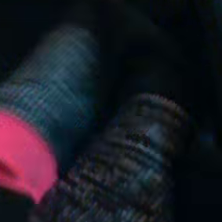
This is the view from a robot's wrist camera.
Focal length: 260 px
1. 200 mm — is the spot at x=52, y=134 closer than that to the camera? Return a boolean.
true
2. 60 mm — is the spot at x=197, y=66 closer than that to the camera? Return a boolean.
false
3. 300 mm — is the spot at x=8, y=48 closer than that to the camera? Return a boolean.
true
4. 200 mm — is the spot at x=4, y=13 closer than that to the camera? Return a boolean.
true
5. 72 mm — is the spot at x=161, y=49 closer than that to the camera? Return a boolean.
false
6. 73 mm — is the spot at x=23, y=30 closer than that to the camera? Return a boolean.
false
